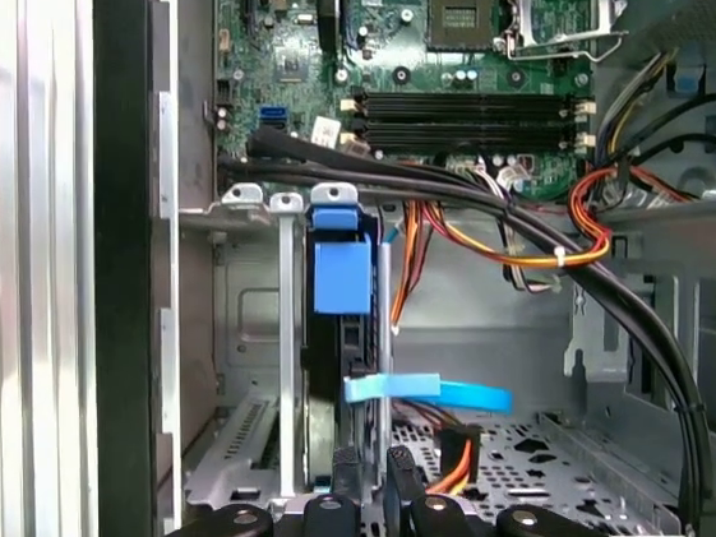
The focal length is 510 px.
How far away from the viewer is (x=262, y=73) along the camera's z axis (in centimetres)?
32.4

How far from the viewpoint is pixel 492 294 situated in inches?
13.91

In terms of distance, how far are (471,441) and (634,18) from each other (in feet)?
0.876

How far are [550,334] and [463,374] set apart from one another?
67 mm

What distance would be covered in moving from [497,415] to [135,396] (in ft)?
0.872

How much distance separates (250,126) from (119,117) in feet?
0.532

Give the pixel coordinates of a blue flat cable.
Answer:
[426, 392]

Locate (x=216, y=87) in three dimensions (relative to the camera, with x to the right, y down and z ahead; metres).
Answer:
(-0.088, -0.112, 0.310)

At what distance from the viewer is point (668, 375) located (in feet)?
0.735

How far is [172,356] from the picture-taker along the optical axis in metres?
0.177

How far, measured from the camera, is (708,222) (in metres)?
0.232

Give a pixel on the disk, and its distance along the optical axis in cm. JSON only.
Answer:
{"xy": [341, 277], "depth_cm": 18.9}

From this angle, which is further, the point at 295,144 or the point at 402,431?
the point at 402,431

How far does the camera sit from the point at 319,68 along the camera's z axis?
32.6 centimetres

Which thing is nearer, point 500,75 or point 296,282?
point 296,282

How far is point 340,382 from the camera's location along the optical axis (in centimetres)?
19.5

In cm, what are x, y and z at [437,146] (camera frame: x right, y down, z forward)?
(5.0, -7.8, 32.4)

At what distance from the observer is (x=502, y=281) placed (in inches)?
13.92

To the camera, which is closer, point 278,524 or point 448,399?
point 278,524
